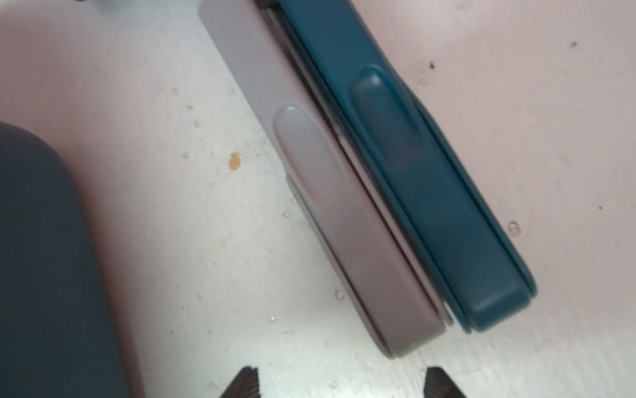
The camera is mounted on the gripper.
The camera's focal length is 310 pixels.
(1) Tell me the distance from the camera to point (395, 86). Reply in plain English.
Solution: Its depth is about 4.1 inches.
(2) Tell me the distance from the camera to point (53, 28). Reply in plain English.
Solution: Its depth is about 7.2 inches.
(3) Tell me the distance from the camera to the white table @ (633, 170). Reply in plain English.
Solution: Its depth is about 4.4 inches.
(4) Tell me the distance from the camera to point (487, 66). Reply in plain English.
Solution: Its depth is about 5.0 inches.
